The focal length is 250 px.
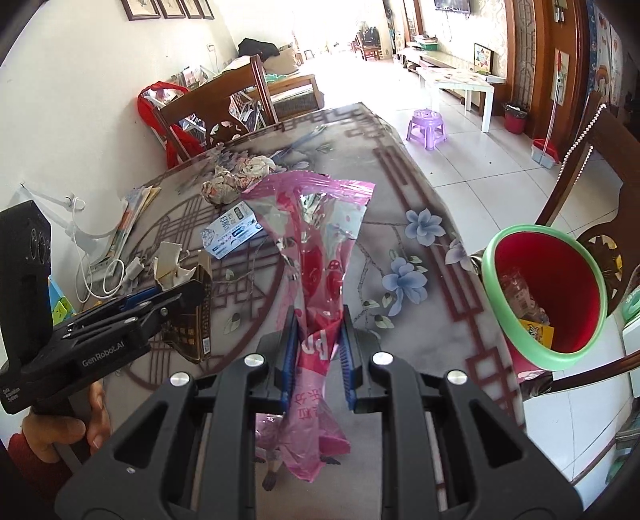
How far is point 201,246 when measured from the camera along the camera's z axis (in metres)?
0.404

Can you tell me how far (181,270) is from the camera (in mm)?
162

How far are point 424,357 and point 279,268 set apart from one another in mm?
215

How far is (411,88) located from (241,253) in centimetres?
300.5

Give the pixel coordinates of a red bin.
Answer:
(548, 288)

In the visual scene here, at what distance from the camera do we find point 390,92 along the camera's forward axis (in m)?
2.318

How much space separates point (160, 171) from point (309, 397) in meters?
1.206

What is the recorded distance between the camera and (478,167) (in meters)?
1.341

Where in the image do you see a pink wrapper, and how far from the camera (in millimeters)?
(320,249), 124 millimeters

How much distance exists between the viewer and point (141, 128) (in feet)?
2.648

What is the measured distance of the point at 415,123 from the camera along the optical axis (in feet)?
4.946

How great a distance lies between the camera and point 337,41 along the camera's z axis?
375.7cm

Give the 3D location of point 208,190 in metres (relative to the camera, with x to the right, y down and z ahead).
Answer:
(-0.209, -0.115, 0.429)

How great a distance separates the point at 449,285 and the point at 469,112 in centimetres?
244.2

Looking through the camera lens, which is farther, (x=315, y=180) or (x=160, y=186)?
(x=160, y=186)

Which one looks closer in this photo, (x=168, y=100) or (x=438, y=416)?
(x=438, y=416)

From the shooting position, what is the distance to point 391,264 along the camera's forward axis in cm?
29.2

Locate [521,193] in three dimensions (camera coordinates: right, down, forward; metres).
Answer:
(1.287, -0.367, 1.134)

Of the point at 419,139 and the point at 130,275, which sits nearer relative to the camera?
the point at 130,275
